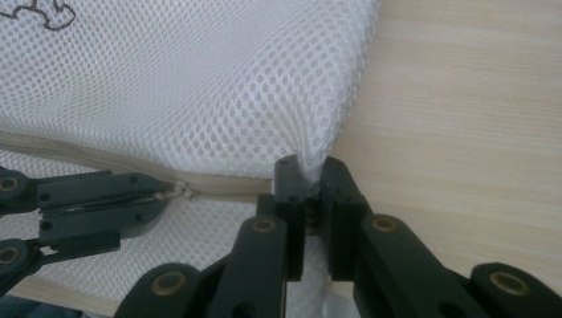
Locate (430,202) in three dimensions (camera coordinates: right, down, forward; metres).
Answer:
(0.081, 0.023, 0.154)

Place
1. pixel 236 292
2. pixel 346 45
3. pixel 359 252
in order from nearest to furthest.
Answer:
pixel 236 292, pixel 359 252, pixel 346 45

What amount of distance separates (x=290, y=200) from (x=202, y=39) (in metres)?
0.123

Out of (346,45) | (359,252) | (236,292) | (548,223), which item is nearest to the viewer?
(236,292)

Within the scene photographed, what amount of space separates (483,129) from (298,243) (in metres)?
0.128

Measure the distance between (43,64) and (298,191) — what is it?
0.185 metres

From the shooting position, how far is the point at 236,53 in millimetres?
130

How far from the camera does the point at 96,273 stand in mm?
168

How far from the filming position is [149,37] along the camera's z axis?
0.559ft

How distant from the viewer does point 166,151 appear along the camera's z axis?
126 millimetres

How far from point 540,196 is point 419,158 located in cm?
6.1

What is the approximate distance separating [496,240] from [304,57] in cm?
13.9

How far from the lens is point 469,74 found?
0.489ft

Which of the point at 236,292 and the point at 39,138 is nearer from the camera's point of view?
the point at 236,292

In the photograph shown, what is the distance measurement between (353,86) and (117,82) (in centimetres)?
13.9

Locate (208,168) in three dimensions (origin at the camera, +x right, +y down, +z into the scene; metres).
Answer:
(-0.030, 0.004, 0.121)

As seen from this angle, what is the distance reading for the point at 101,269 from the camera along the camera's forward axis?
0.545 ft

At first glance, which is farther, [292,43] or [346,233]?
[292,43]

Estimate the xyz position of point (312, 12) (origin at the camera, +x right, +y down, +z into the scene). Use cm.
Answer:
(1.2, -5.7, 11.0)

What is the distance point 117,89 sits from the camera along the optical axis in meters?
0.165

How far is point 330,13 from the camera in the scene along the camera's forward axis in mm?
105

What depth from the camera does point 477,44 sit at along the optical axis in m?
0.148

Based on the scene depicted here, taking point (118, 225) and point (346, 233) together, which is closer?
point (346, 233)
